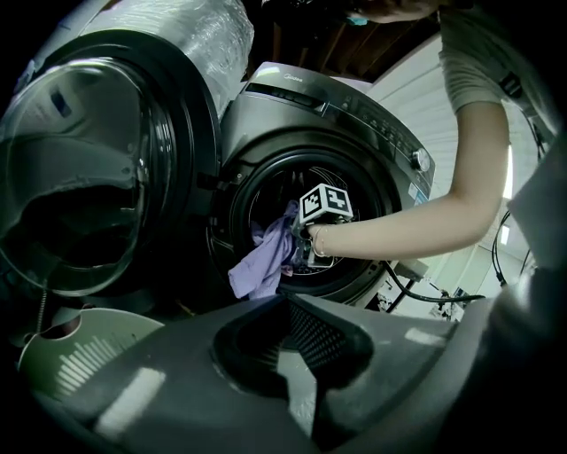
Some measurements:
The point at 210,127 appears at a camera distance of 17.1 cm.
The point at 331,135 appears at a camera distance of 23.9 cm.
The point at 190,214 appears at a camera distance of 21.5 cm.
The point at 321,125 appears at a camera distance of 23.1 cm.
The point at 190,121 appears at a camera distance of 14.3 cm.
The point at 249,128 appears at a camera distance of 23.6 cm.
